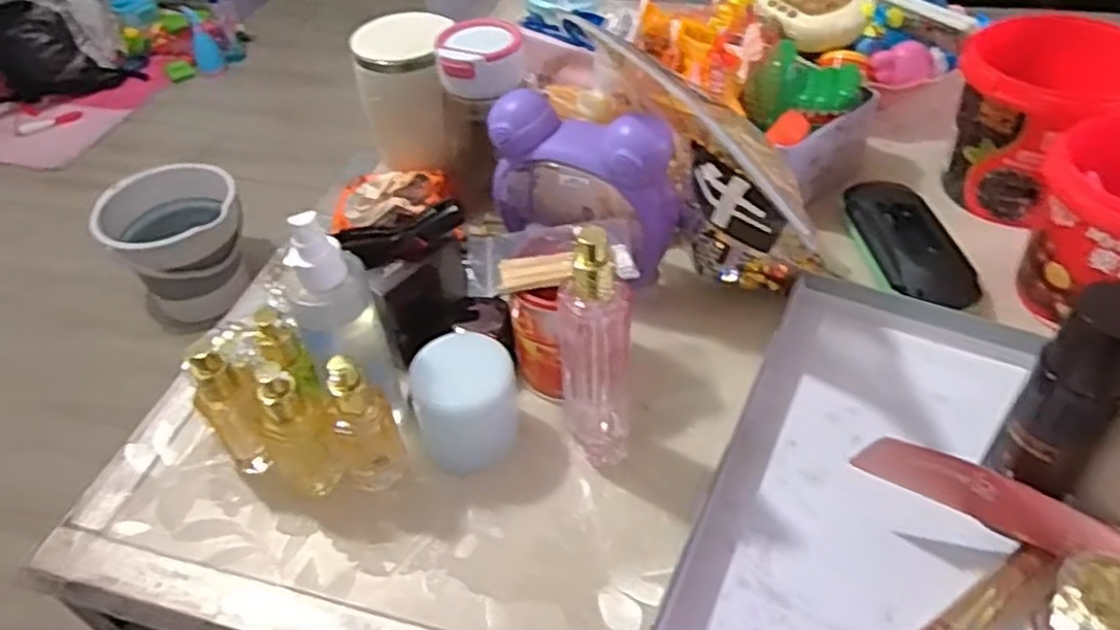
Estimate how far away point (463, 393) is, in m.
0.46
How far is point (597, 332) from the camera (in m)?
0.43
